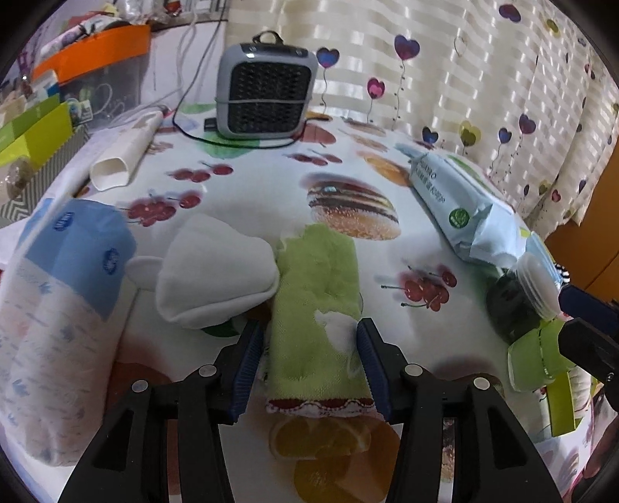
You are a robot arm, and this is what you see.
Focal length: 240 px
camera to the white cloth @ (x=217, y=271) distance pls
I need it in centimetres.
10.2 centimetres
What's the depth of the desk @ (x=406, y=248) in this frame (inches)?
8.0 inches
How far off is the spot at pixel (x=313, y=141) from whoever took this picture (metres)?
0.308 metres
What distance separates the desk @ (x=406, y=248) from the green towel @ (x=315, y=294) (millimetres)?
125 millimetres
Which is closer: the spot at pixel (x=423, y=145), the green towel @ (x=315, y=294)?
the green towel @ (x=315, y=294)
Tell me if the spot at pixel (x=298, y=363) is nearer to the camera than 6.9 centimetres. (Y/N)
N
